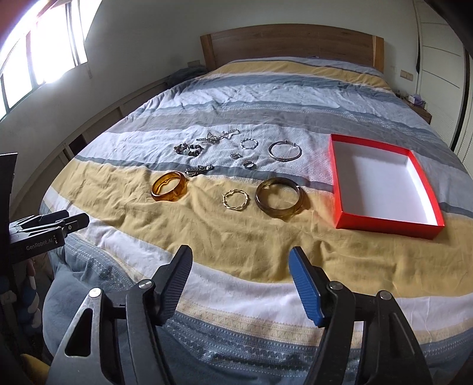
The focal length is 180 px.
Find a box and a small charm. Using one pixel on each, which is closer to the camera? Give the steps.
Box: pixel (383, 191), depth ≈ 25.5 cm
Small charm: pixel (191, 171), depth ≈ 36.0 cm
Comparison: 25.5 < 36.0
Closer: box
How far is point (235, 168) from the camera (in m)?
0.342
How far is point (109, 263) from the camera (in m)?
0.211
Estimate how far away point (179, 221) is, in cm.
27.2
